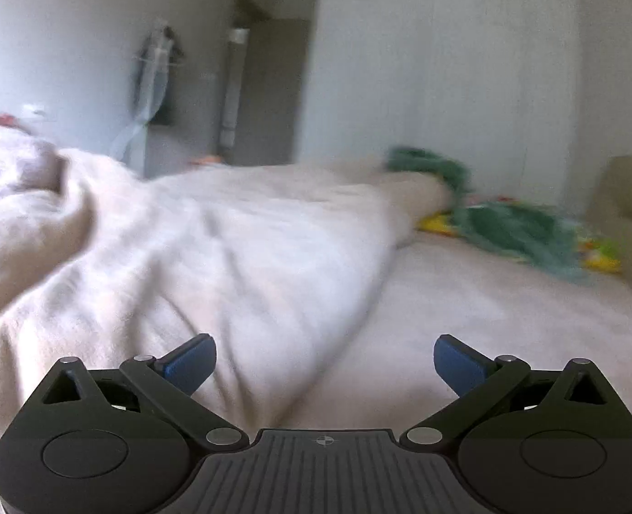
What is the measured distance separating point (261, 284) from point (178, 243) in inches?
3.60

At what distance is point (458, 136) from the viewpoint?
2233 millimetres

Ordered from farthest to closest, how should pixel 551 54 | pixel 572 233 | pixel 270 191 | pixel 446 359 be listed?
pixel 551 54
pixel 572 233
pixel 270 191
pixel 446 359

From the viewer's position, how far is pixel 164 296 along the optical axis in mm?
239

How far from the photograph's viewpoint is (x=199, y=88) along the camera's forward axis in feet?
9.043

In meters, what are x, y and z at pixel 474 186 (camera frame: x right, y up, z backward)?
(1.167, 0.523, -2.298)

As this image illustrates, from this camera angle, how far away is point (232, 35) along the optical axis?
2.959m

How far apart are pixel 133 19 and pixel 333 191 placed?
7.342 ft

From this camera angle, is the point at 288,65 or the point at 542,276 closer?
the point at 542,276

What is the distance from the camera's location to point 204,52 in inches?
104.44

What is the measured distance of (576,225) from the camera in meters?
1.143

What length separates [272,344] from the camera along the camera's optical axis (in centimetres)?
27.1

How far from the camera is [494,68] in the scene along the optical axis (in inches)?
78.50

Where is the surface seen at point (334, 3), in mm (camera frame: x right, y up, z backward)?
(130, 1996, -2154)

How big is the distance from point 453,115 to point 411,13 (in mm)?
872

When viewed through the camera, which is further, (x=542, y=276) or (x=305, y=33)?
(x=305, y=33)

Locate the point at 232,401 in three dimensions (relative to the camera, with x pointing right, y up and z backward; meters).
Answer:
(-0.058, -0.099, -0.216)

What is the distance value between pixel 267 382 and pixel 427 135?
2.423 meters

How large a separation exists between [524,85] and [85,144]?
3.096 m

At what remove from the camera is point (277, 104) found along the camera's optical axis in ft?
11.963

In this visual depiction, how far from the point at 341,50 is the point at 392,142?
0.833m

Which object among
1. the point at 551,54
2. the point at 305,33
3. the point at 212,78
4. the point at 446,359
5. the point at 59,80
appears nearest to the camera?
the point at 446,359

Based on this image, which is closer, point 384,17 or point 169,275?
point 169,275
